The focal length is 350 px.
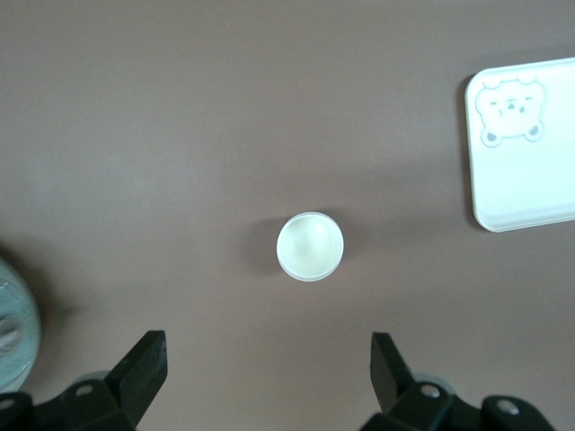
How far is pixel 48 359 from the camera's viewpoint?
47.4 cm

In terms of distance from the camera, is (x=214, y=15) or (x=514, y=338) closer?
(x=214, y=15)

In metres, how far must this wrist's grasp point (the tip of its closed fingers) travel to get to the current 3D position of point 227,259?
0.321

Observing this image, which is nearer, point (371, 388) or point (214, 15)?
point (214, 15)

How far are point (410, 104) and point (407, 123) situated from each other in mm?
25

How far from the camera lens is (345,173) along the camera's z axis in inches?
18.69

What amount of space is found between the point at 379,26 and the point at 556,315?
49.6 cm

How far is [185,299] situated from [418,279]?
330 mm

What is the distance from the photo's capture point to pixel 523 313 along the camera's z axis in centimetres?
51.8

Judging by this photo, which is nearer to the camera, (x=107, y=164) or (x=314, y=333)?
(x=107, y=164)

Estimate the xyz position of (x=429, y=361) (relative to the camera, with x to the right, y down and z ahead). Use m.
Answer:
(0.208, 0.212, 0.516)

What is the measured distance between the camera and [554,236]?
50.8 cm

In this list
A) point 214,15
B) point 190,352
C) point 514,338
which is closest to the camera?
point 214,15

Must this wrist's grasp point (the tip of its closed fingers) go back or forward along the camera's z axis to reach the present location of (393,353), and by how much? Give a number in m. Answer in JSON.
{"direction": "back", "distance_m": 0.035}

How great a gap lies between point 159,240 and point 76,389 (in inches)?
14.94

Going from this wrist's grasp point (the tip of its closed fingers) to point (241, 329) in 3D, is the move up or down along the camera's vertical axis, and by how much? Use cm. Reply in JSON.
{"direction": "down", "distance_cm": 9.2}

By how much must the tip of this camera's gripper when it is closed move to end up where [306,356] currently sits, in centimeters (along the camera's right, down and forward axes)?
(3.4, 13.6, 33.7)

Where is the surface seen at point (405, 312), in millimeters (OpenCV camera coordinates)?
(167, 136, 504)

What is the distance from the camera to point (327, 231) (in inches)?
17.27

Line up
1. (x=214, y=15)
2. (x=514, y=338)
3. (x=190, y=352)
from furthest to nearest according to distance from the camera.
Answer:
(x=514, y=338) > (x=190, y=352) > (x=214, y=15)

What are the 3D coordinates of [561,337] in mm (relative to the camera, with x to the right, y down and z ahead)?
(415, 180, 528)

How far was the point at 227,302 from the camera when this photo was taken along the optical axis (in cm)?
48.3

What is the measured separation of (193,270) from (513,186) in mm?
464

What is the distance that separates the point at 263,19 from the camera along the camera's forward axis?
44.4 centimetres

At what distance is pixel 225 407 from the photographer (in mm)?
501

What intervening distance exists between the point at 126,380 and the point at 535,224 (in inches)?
22.19

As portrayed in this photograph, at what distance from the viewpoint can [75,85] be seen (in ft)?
1.431
